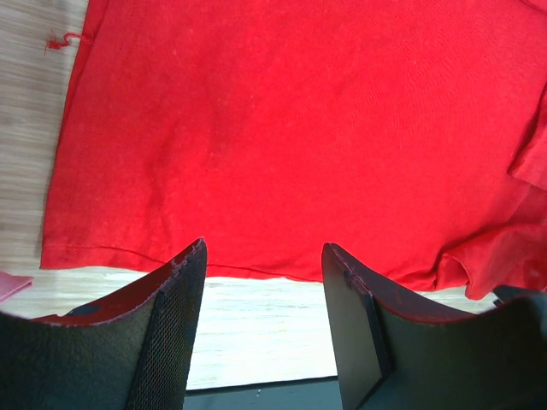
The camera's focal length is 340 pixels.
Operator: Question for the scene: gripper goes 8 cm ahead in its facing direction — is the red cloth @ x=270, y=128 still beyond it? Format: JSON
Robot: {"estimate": true}
